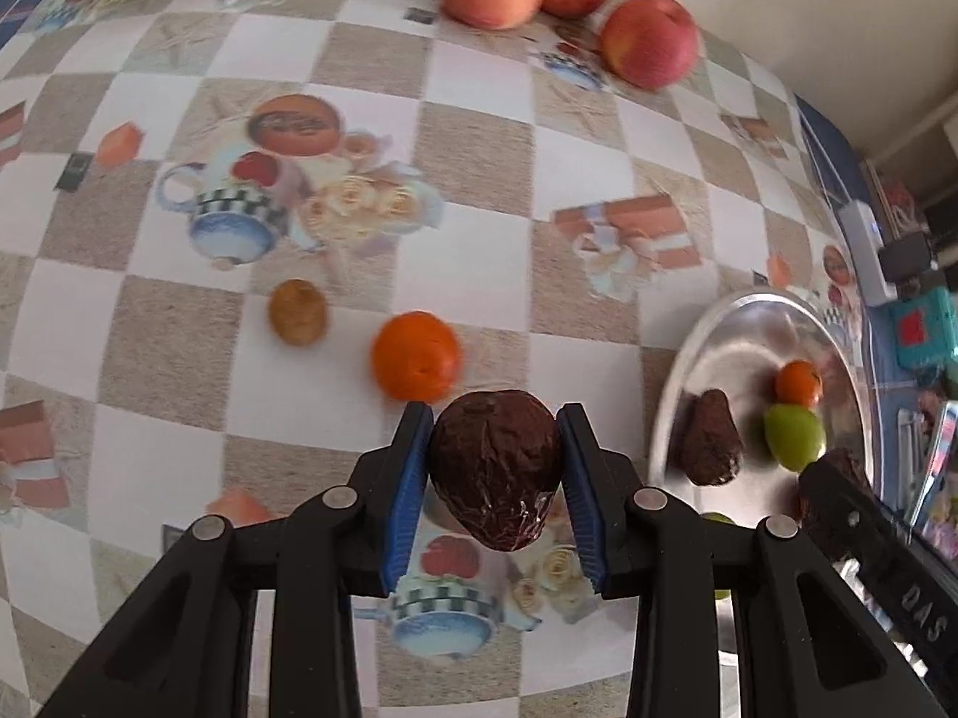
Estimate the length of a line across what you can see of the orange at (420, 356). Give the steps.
True span ≈ 3.5 cm
Endpoints: (371, 353), (460, 359)
Apparent span = √((460 - 371)² + (359 - 353)²) = 89 px
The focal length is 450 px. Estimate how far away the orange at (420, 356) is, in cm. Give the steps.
Distance = focal length × true span / apparent span = 450 × 3.5 / 89 = 17.7 cm
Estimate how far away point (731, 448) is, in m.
0.20
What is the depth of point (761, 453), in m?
0.24
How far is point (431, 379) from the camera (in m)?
0.17
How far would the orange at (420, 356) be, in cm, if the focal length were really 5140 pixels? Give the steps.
Distance = focal length × true span / apparent span = 5140 × 3.5 / 89 = 202.1 cm
